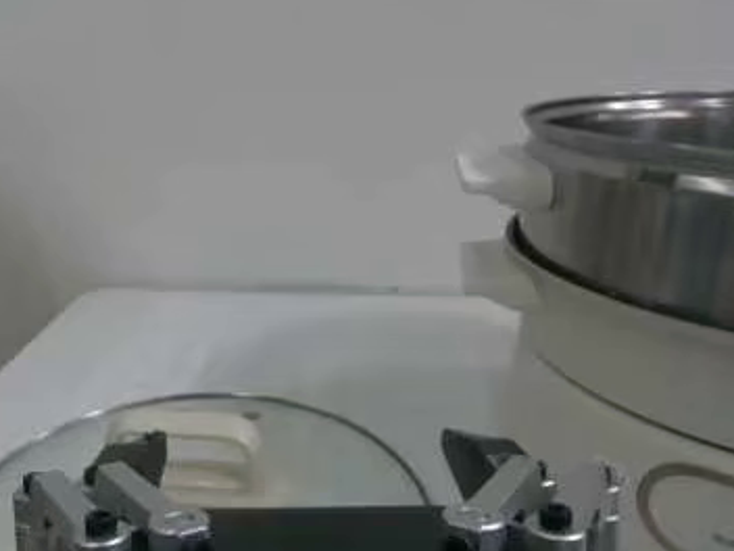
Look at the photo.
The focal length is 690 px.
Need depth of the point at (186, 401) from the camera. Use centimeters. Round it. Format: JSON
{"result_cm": 51}

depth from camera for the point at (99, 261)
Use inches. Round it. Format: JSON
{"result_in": 29}

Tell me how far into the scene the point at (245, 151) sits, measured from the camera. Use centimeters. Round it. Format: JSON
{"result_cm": 70}

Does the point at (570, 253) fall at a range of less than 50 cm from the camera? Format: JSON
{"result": true}

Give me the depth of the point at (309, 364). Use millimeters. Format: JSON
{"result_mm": 586}

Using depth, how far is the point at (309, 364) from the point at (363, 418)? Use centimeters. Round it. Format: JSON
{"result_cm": 10}

